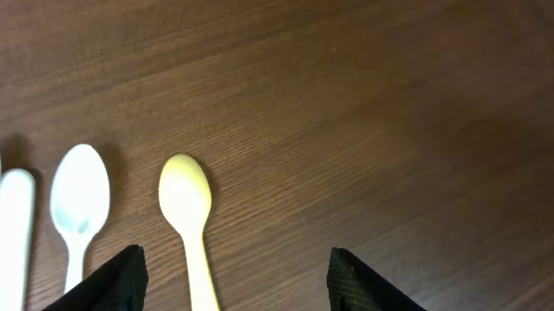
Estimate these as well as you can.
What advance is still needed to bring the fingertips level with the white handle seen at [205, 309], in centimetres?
Around 6.9 cm
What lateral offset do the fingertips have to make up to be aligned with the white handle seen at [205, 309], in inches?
Left: 0.8 in
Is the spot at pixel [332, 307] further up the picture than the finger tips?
No
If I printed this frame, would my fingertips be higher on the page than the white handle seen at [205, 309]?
Yes
